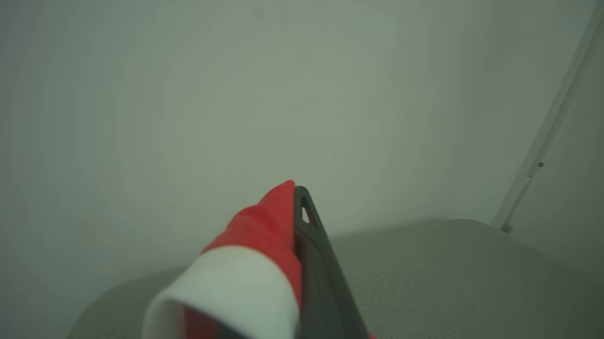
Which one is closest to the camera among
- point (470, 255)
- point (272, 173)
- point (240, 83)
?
point (240, 83)

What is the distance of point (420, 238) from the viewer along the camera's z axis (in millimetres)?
486

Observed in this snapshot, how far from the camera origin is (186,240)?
384 mm

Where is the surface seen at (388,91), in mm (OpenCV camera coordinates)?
(151, -136, 414)

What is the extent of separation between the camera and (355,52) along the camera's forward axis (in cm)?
36.3

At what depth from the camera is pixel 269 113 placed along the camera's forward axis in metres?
0.35

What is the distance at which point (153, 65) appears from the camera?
281 mm

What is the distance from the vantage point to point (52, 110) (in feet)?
0.85

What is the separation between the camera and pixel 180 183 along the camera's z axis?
346mm

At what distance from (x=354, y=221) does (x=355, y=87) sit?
28.0 centimetres

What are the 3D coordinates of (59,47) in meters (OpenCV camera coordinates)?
(-0.258, -0.131, 0.242)

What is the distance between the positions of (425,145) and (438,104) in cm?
8.6

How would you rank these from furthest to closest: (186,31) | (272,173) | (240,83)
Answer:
1. (272,173)
2. (240,83)
3. (186,31)

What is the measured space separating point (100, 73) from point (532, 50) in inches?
31.66

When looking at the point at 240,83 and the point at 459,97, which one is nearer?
the point at 240,83

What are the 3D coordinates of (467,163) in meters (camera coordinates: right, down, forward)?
(0.424, -0.016, 0.587)

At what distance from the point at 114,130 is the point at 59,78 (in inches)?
2.89

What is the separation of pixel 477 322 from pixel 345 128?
35.6cm

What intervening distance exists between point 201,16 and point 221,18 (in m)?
0.02

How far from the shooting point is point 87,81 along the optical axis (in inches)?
10.32

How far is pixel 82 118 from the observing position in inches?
10.74

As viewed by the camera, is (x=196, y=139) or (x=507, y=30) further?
(x=507, y=30)

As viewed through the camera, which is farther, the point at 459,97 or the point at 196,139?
the point at 459,97
